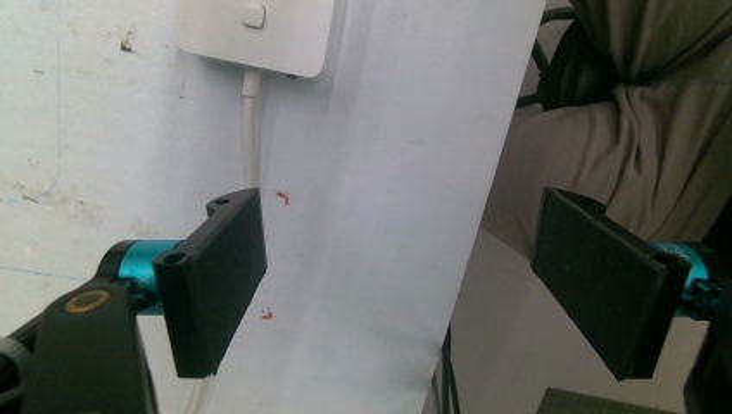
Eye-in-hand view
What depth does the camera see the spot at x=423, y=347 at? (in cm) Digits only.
30.5
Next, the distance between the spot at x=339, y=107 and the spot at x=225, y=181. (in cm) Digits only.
9.5
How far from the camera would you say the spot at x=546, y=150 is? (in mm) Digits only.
405
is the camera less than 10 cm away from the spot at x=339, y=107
No.
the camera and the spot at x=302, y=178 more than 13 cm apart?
Yes.
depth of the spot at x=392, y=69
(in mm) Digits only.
247
